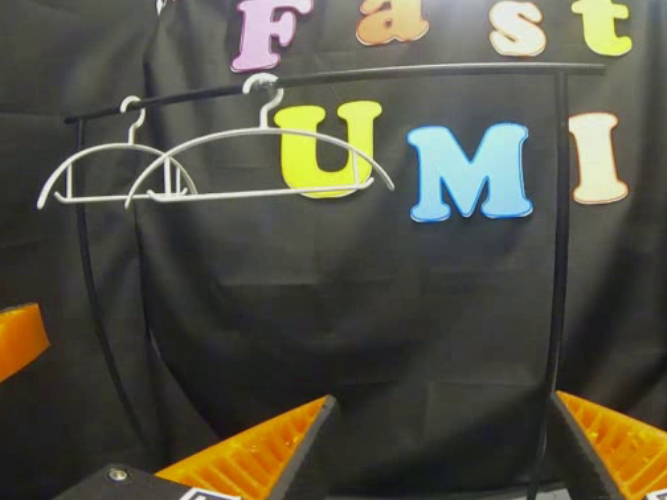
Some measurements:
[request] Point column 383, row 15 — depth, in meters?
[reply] roughly 1.107 m
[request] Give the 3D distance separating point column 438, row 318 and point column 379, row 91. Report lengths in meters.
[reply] roughly 0.742 m
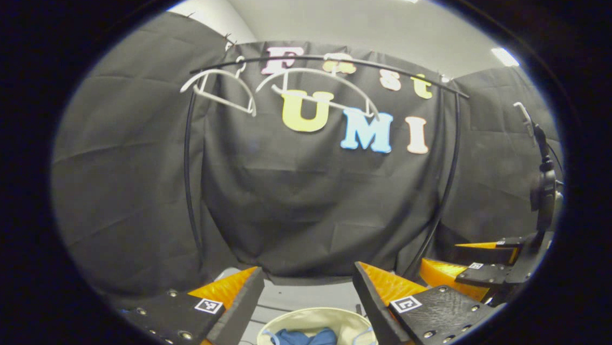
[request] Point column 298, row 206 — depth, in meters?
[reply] roughly 0.994 m
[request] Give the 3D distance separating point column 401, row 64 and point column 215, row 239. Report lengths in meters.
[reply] roughly 2.039 m
